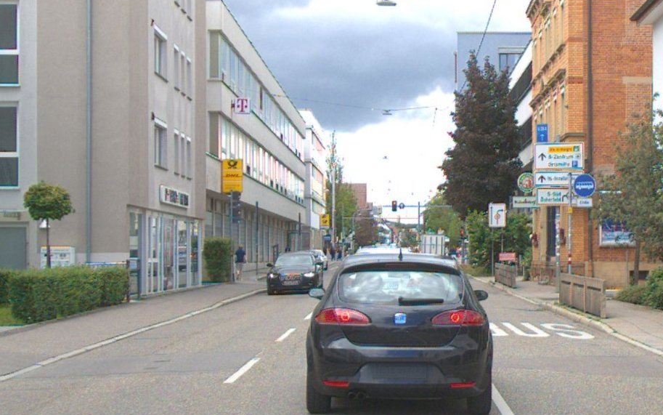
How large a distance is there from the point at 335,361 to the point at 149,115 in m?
26.9

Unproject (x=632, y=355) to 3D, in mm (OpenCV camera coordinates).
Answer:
(4500, 2116, 17225)

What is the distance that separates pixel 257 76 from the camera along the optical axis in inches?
3003

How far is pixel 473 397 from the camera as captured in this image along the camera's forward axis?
1009cm

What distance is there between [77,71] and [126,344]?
1513 cm

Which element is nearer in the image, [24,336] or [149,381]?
[149,381]

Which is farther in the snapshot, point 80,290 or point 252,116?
point 252,116

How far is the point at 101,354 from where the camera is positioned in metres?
18.5

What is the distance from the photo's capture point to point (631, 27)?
135 feet

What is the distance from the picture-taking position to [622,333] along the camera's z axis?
21.2 meters

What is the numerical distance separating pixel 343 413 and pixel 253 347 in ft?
26.0

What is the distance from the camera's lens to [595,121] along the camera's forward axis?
41082mm

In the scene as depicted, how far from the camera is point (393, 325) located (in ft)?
32.9

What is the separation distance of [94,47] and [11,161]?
666cm

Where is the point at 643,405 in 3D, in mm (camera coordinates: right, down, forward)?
(3092, 1872, 11385)

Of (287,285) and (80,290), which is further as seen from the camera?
(287,285)

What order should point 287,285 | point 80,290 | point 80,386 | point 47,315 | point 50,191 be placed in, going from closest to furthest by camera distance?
point 80,386
point 47,315
point 80,290
point 50,191
point 287,285

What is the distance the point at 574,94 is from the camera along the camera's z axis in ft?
135

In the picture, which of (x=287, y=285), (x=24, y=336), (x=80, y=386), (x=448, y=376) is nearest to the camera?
(x=448, y=376)

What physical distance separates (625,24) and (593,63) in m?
1.75

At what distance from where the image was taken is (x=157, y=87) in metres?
37.4

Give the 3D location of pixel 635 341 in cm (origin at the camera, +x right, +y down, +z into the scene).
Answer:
(525, 220, 1989)

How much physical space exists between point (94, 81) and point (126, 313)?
869cm
